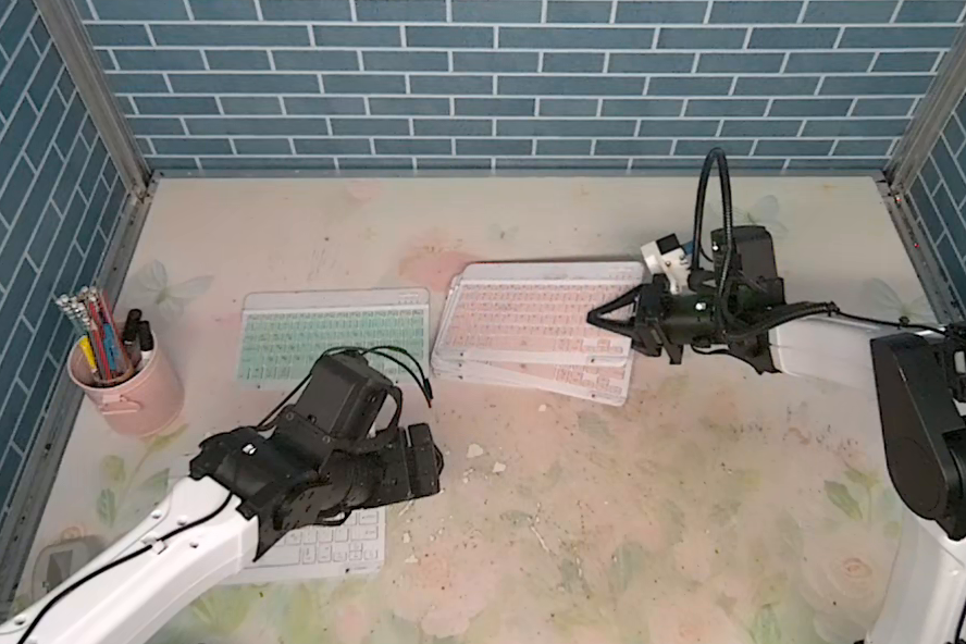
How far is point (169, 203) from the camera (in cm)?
120.6
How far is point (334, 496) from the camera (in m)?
0.66
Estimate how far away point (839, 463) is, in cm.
94.3
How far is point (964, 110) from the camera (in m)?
1.13
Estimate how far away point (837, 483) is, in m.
0.93
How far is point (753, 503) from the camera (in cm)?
90.7
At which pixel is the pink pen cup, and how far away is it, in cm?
(149, 401), 90.7 cm
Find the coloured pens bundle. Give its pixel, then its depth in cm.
(112, 349), 88.6 cm
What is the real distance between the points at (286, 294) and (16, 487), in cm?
39.0
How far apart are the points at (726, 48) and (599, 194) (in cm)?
28.1
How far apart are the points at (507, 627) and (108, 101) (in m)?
0.88
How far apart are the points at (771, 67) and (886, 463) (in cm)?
68.6
